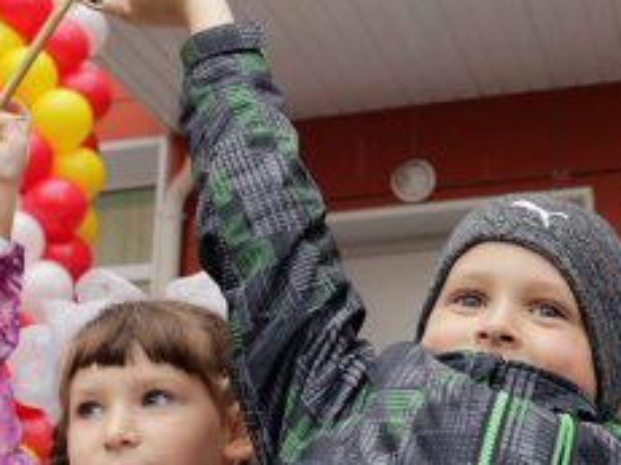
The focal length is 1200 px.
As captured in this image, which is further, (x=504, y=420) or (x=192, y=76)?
(x=192, y=76)

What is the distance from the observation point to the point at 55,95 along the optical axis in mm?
3431

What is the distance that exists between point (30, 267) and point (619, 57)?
2282 millimetres

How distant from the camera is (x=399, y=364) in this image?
95cm

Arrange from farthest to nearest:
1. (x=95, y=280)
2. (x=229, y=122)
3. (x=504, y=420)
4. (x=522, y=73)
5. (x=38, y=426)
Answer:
(x=522, y=73) → (x=38, y=426) → (x=95, y=280) → (x=229, y=122) → (x=504, y=420)

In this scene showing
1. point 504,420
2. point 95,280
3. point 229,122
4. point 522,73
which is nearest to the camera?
point 504,420

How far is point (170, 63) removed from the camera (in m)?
4.29

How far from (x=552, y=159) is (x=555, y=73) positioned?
1.03 ft

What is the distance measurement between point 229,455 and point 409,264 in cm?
353

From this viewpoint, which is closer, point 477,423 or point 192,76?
point 477,423

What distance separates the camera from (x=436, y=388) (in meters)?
0.91

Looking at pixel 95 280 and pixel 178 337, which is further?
pixel 95 280

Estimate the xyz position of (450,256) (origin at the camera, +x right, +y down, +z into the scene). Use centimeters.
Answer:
(12, 2, 107)

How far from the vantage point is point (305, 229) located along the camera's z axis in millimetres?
981

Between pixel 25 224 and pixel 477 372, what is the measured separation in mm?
2463

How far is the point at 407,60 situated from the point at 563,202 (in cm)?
336

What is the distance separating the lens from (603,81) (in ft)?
14.7

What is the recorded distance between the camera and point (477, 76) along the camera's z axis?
450 cm

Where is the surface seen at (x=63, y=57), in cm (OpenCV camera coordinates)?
(-72, -50, 352)

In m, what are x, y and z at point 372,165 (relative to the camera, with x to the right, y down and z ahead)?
(0.24, -0.26, 4.67)

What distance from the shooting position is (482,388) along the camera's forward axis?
2.96 feet

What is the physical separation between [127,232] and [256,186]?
413 centimetres

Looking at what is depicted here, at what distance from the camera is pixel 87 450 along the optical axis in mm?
1128
